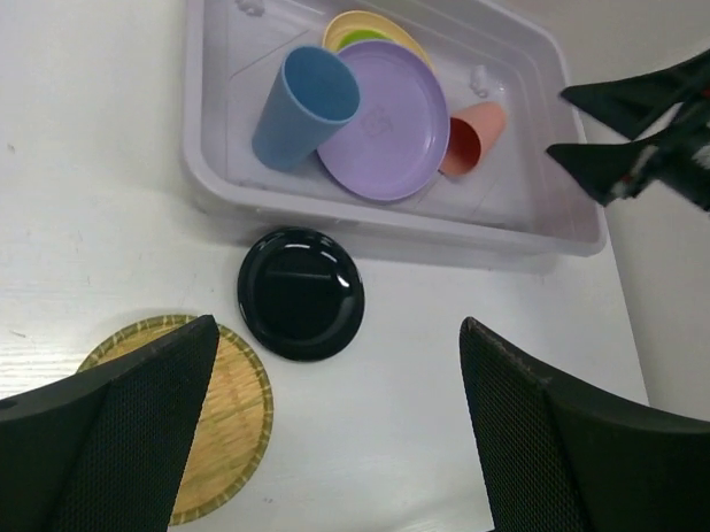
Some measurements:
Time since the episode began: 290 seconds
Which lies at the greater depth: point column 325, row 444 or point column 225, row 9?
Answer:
Point column 225, row 9
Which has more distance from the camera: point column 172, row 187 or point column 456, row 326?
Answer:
Point column 456, row 326
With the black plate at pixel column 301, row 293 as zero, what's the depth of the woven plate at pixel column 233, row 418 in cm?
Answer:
Roughly -7.3 cm
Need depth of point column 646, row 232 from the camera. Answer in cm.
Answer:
Roughly 84.5 cm
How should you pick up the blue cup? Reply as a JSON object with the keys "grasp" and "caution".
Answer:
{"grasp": "close the fingers gently around the sides or pinch the rim", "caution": "avoid squeezing hard or knocking the purple plate beside it"}
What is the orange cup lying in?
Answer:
The large plastic bin
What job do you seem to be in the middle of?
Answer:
Sorting dishes into or out of a bin
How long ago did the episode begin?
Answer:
290 seconds ago
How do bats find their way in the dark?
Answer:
Many bats use echolocation, making calls and listening for the echoes.
